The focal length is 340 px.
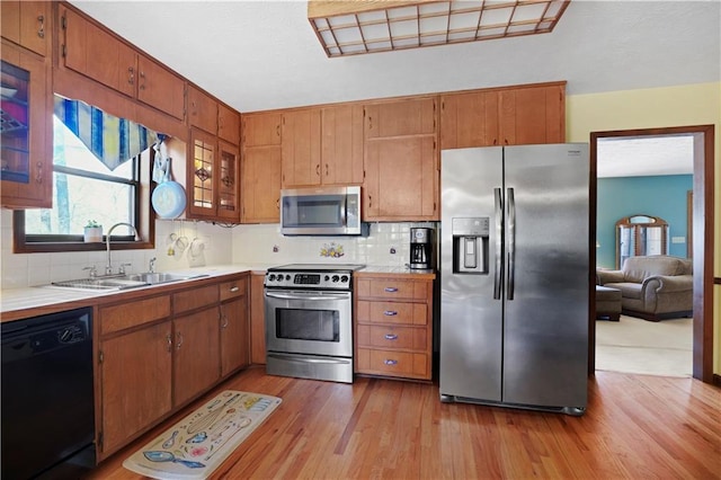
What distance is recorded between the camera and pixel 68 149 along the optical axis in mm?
2193

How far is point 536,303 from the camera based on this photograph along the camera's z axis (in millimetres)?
2289

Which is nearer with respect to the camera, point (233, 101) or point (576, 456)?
point (576, 456)

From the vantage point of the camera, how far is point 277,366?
293cm

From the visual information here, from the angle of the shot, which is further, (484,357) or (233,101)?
(233,101)

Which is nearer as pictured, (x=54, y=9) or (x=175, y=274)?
(x=54, y=9)

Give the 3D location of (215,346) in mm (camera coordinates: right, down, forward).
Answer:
(-1118, 822, 2627)

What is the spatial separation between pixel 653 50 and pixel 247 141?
11.0 feet

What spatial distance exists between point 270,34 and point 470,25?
1.18m

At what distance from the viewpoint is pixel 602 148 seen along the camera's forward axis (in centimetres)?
496

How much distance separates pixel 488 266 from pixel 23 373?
8.24 feet

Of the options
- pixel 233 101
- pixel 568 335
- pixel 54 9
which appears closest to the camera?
pixel 54 9

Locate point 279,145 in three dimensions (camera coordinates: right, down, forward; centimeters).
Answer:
(-80, -94, 339)

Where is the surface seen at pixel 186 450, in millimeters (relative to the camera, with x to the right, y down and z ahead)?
(-966, 1166, 1888)

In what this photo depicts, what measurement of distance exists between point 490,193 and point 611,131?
5.01 feet

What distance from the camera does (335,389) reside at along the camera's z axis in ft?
8.80

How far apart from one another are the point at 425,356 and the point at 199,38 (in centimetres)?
272

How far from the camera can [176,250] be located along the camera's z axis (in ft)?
9.84

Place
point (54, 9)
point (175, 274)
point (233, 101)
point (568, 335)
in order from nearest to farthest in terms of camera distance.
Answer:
point (54, 9) < point (568, 335) < point (175, 274) < point (233, 101)

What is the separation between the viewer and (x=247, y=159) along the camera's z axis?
3.47 metres

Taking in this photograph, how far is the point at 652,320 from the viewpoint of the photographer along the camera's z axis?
15.5 ft

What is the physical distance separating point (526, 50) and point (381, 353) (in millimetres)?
2439

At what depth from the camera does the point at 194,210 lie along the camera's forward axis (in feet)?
9.30
